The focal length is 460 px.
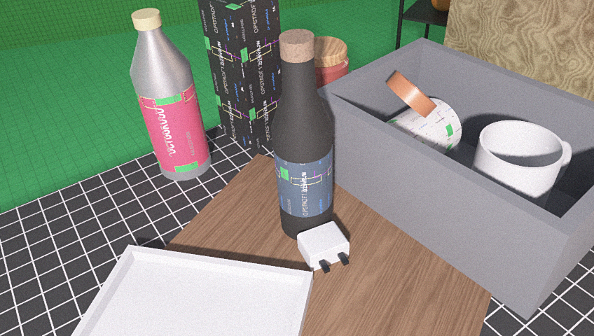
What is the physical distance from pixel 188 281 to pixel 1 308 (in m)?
0.192

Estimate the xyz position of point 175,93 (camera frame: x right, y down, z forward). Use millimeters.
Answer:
(-140, -86, 534)

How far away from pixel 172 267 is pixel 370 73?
0.325 meters

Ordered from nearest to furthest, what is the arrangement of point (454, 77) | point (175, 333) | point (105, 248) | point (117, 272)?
point (175, 333), point (117, 272), point (105, 248), point (454, 77)

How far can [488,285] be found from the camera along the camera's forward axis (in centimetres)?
45.6

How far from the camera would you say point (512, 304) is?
0.442 metres

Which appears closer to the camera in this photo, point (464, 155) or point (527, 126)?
point (527, 126)

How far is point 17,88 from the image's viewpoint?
2.475 metres

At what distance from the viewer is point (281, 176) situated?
470mm

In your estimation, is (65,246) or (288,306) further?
(65,246)

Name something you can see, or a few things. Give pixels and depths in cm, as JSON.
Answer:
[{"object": "charger", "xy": [323, 246], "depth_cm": 48.1}, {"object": "bottle", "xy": [168, 100], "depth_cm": 53.5}]

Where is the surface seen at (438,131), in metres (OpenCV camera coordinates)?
(0.171, -0.044, 0.561)

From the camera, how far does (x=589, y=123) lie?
49.5cm

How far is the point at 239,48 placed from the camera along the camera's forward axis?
1.817 feet

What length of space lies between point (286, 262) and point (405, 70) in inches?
12.02

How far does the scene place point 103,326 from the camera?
0.449 metres

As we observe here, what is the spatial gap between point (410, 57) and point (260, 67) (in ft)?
0.651

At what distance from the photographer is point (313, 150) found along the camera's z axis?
438mm
